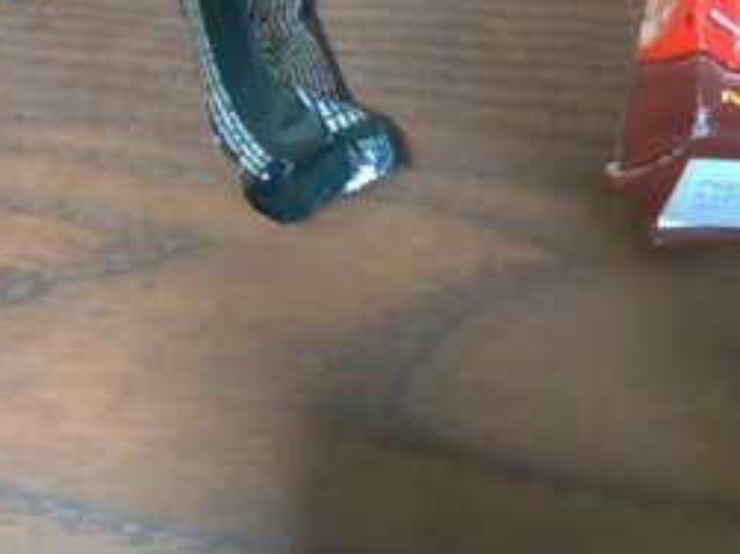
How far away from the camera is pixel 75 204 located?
0.22 meters

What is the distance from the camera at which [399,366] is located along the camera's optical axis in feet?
0.67

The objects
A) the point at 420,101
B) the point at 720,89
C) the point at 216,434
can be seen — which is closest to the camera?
the point at 720,89

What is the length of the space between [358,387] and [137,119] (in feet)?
0.27

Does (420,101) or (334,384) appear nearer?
(334,384)

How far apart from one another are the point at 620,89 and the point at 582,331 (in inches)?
2.44

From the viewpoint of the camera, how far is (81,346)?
0.21 meters

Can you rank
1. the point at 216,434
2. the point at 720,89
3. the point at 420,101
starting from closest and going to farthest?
the point at 720,89 < the point at 216,434 < the point at 420,101

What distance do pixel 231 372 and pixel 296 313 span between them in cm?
1.9

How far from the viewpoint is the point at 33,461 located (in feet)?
0.65

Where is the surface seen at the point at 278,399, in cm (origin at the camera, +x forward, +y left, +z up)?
(20.2, 1.9, -2.6)

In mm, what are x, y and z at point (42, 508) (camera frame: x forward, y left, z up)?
(194, 67, -47)

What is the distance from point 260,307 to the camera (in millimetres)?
209

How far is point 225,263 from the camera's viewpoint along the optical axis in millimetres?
213

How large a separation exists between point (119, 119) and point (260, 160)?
0.140 feet

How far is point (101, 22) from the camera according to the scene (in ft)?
0.77

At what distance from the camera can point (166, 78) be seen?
230mm

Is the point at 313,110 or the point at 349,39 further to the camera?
the point at 349,39

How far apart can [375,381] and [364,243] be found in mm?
32

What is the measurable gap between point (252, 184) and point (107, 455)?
65 millimetres

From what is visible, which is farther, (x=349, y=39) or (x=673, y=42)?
(x=349, y=39)

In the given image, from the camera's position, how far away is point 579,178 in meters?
0.22

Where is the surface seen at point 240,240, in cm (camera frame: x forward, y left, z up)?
(21.5, 2.9, 0.8)
